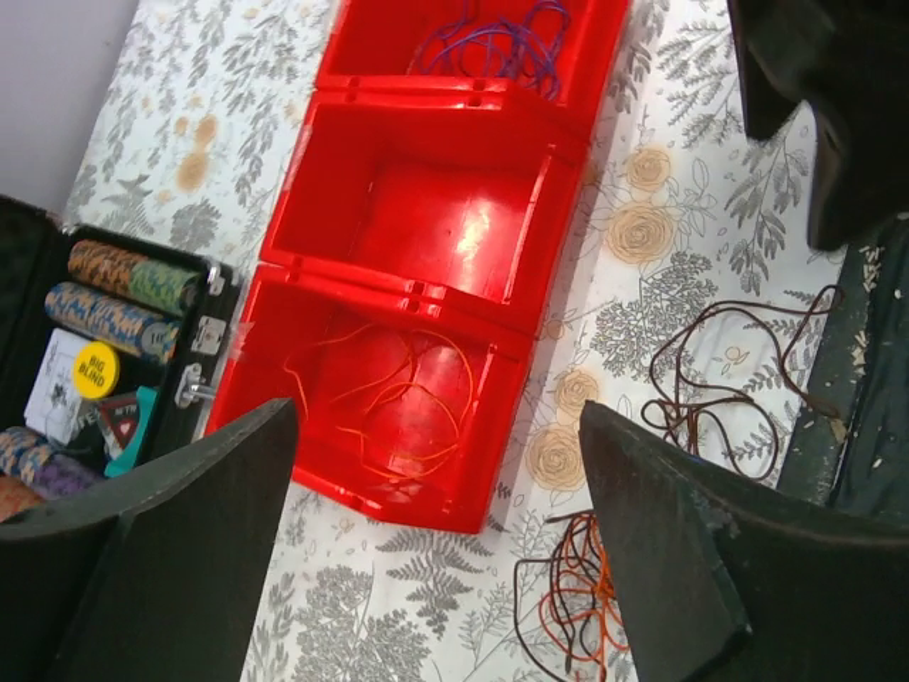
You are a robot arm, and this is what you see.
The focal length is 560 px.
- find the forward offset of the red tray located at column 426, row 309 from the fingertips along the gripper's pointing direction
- About 129 mm
